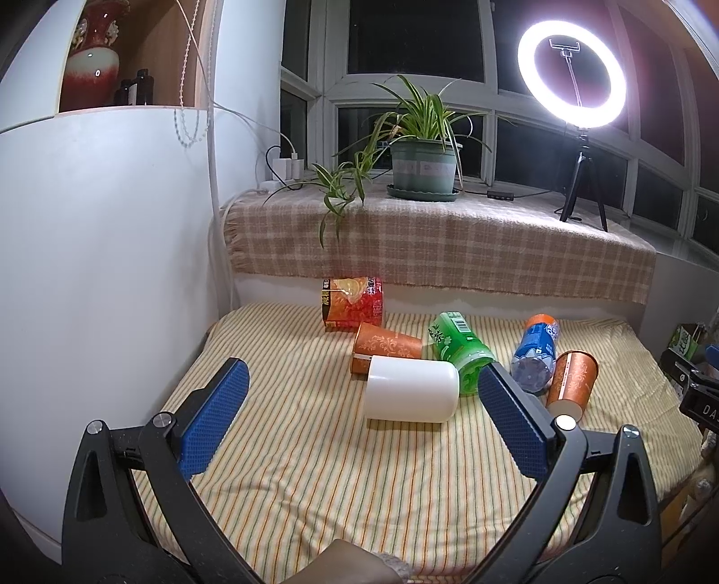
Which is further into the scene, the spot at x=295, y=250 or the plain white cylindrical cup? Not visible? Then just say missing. spot at x=295, y=250
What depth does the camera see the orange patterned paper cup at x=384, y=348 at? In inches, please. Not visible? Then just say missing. 13.5
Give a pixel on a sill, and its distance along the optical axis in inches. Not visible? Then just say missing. x=449, y=243, 17.4 inches
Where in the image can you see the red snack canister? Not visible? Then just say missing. x=352, y=306
